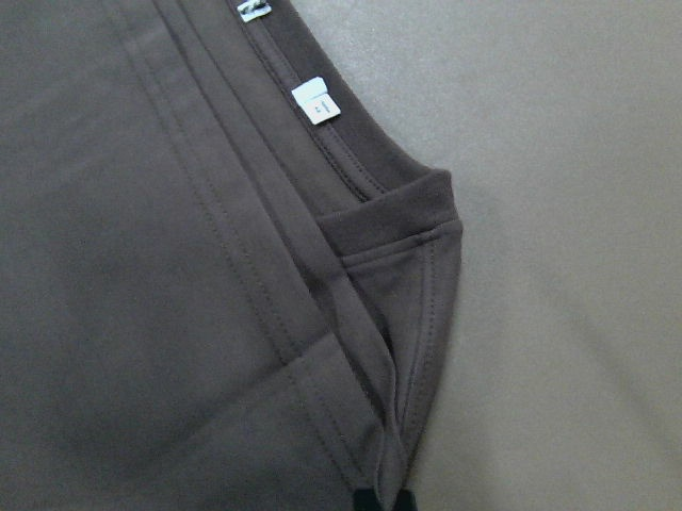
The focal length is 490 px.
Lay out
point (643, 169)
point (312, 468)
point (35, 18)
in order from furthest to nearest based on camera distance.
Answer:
1. point (35, 18)
2. point (643, 169)
3. point (312, 468)

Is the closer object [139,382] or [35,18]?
[139,382]

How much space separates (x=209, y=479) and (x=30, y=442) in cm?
6.6

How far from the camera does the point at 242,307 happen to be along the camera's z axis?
0.582 feet

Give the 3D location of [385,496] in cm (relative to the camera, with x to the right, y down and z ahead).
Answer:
(1.3, 7.5, 15.2)

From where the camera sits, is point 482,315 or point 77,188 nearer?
point 482,315

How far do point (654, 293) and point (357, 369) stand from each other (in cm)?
10.5

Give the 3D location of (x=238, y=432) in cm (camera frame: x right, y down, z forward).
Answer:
(-3.5, 6.0, 16.5)

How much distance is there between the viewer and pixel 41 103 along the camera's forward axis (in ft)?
0.683

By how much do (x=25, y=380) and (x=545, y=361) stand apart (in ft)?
0.599

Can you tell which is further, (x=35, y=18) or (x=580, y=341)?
(x=35, y=18)

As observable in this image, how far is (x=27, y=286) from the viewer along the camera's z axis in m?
0.186

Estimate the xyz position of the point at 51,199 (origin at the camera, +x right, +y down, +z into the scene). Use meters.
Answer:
(-0.115, -0.022, 0.195)

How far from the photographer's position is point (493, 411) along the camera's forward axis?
0.162 meters

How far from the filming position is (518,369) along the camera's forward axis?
0.165m

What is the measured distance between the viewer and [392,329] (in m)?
0.169

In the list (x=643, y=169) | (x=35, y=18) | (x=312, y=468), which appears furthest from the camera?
(x=35, y=18)

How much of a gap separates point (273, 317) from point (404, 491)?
0.233 ft

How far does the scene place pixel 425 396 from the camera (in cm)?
16.1

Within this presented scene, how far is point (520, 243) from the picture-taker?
17.6 centimetres

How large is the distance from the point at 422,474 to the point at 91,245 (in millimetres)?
146

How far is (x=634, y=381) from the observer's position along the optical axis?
6.34 inches

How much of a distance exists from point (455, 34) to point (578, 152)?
0.069m
